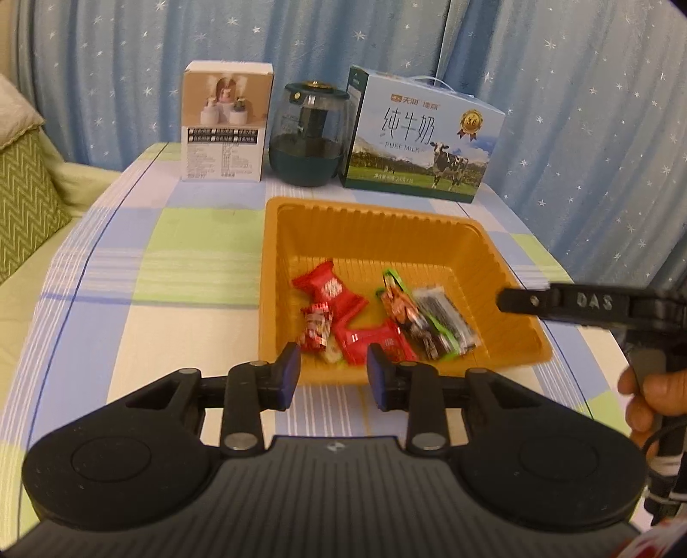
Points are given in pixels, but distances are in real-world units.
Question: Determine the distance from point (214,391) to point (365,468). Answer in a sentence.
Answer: In the real scene, point (214,391) and point (365,468) are separated by 5.7 cm, point to point.

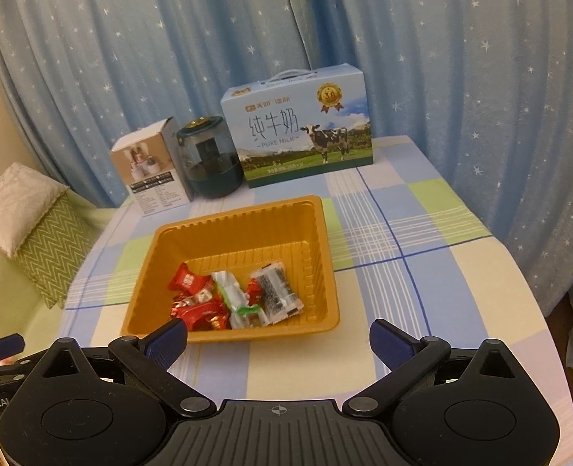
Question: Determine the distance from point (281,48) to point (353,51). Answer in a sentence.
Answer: In the real scene, point (281,48) and point (353,51) are separated by 17.9 cm, point to point.

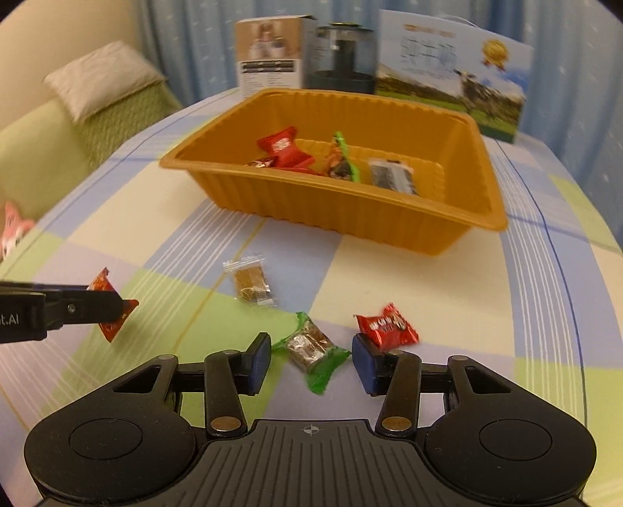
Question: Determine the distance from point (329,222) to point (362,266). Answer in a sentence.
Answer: In the real scene, point (329,222) and point (362,266) are separated by 4.6 cm, point to point.

